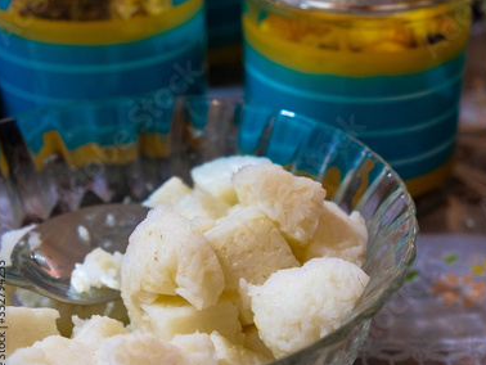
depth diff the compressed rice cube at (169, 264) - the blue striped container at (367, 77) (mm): -97
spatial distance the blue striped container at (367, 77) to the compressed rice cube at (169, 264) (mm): 143
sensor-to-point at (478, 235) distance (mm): 509
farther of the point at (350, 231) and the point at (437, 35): point at (437, 35)
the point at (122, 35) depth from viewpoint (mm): 515
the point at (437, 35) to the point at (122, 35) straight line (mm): 146
